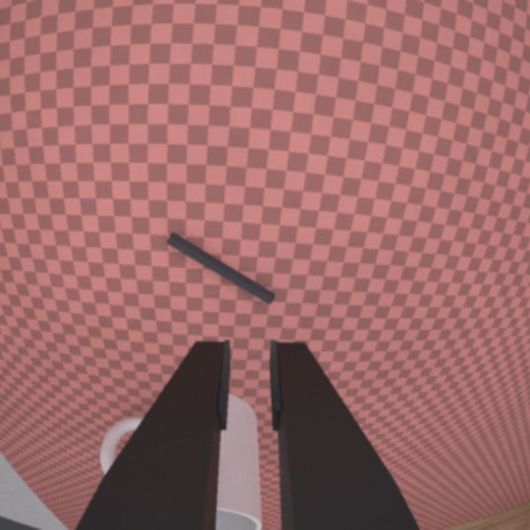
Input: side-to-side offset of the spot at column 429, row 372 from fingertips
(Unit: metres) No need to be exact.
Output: 0.14 metres right
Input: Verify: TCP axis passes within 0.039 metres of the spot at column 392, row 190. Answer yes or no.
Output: no
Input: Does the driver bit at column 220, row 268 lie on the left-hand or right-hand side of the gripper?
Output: left
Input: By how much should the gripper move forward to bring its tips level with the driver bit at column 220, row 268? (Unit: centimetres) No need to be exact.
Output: 9 centimetres
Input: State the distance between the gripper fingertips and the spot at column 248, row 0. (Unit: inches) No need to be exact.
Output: 6 inches
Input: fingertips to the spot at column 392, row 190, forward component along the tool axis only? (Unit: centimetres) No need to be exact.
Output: 10 centimetres
